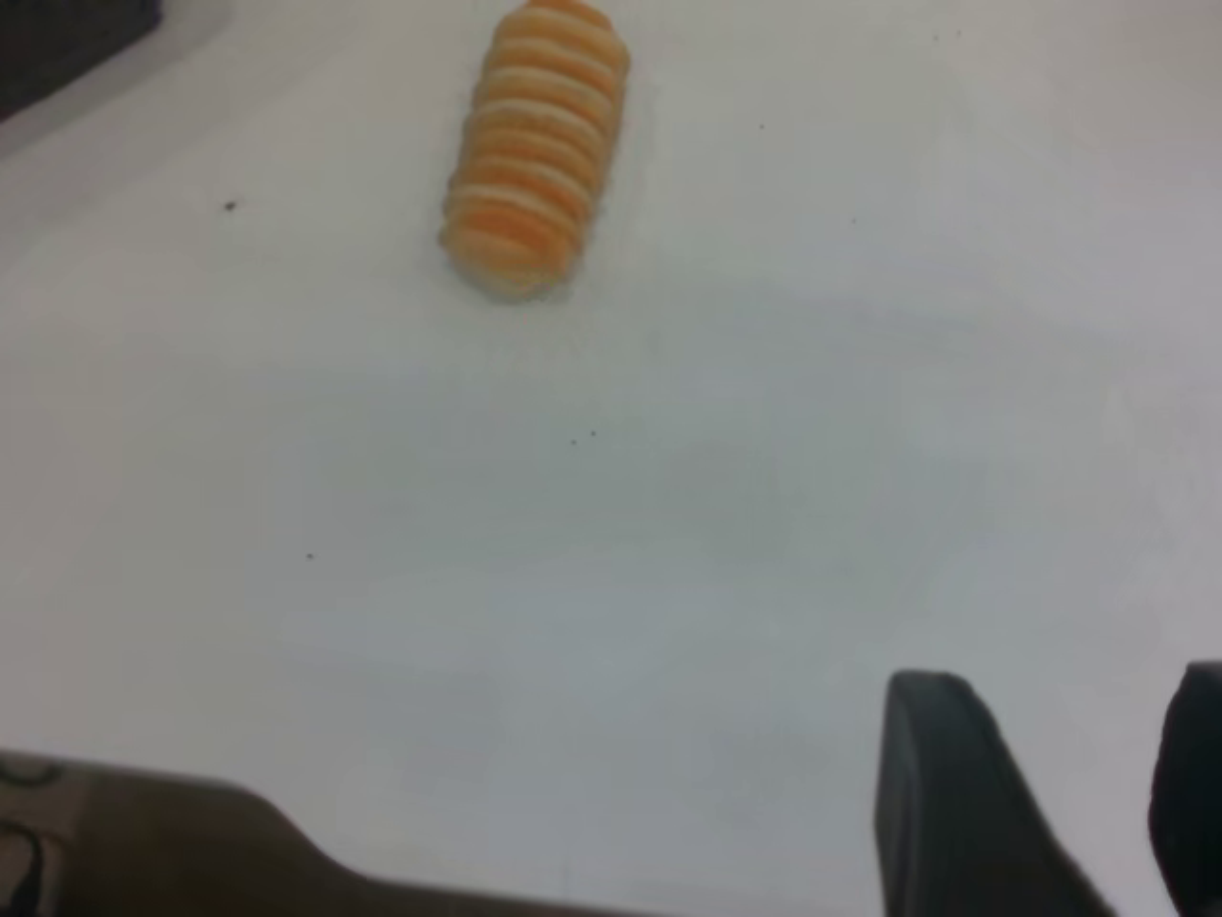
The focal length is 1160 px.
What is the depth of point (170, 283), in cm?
50.0
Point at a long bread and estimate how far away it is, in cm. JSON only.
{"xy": [535, 153], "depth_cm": 47.9}
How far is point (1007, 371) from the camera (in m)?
0.482
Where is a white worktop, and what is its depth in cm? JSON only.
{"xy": [726, 497], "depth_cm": 45.7}
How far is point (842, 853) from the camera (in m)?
0.401
